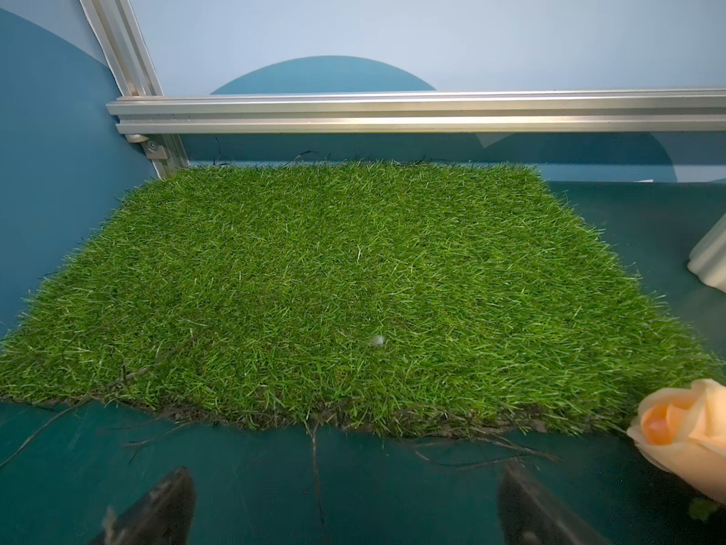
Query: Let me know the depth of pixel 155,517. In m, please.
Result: 0.070 m
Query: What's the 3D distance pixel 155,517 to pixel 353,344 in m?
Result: 0.134 m
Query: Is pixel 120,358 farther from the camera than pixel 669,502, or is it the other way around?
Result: pixel 120,358
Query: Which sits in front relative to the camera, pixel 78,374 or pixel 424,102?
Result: pixel 78,374
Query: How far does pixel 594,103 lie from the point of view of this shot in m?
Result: 0.314 m
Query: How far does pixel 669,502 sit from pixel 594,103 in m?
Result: 0.309 m
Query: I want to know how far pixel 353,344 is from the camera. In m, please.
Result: 0.196 m
